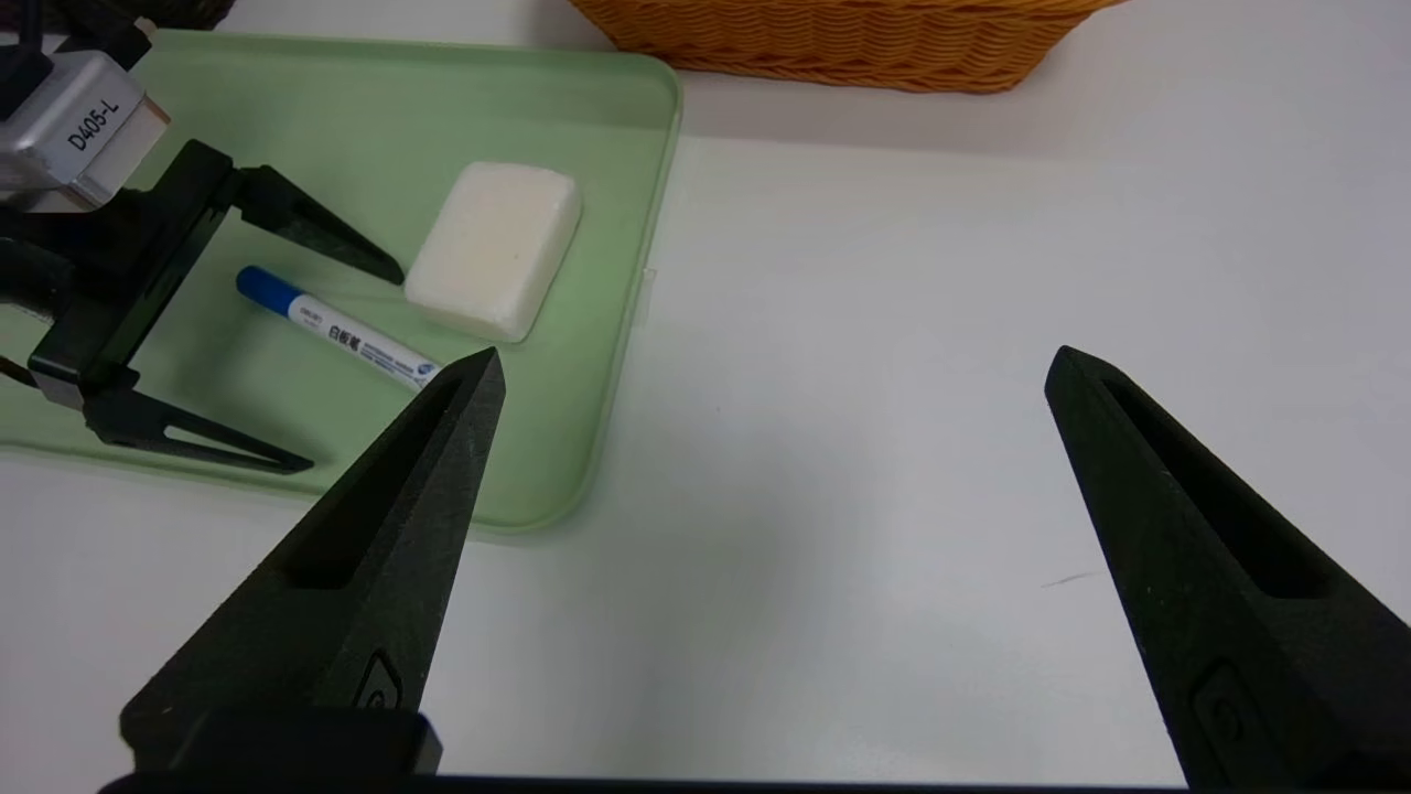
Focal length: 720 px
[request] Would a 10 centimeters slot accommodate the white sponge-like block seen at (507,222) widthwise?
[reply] Yes.
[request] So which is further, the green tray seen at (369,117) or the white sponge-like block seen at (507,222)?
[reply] The green tray sits farther back.
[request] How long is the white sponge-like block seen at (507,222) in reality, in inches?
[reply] Around 3.4 inches long.
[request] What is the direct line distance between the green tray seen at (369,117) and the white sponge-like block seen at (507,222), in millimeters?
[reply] About 147 millimeters, straight-line.
